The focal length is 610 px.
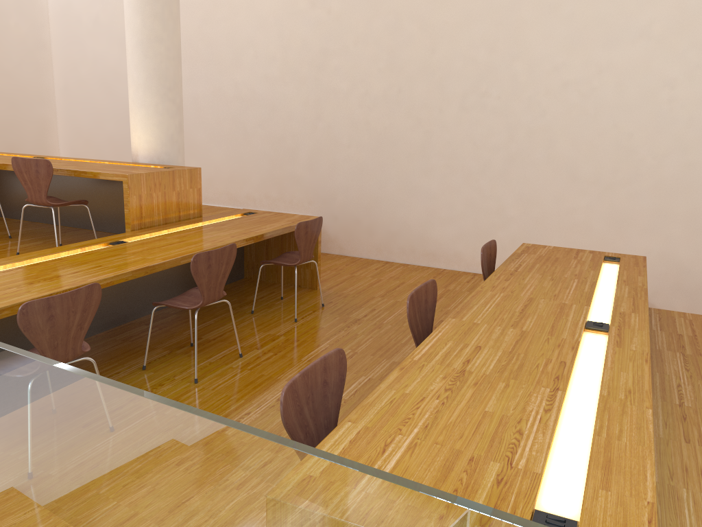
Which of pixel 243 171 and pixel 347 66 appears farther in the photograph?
pixel 243 171

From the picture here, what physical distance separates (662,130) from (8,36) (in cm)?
691

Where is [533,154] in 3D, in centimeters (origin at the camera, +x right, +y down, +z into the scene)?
(160, -96, 533)

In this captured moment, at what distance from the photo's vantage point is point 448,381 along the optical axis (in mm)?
1890

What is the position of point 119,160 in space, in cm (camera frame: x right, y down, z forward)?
(-280, -125, 736)

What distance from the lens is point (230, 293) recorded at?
15.9ft

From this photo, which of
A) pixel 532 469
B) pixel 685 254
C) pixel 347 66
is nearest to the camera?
pixel 532 469

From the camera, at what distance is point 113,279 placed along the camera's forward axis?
298 centimetres

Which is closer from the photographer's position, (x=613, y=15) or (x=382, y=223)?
(x=613, y=15)

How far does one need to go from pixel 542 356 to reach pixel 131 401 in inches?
54.4

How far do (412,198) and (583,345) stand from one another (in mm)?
3712

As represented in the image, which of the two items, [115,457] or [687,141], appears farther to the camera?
[687,141]

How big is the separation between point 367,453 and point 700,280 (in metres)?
4.51

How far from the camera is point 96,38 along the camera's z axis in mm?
7142

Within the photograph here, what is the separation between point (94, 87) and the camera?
7.30m

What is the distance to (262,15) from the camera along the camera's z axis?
6170 mm

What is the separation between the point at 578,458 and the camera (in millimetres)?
1523

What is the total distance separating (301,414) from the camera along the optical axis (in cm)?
169

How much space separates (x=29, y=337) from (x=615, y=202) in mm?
4531

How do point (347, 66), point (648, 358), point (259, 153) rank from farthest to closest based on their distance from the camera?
point (259, 153) > point (347, 66) > point (648, 358)

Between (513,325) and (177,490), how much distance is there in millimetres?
1512

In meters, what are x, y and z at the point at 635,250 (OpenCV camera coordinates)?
(2.41, -0.11, 5.14)

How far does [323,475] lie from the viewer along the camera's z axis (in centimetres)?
115
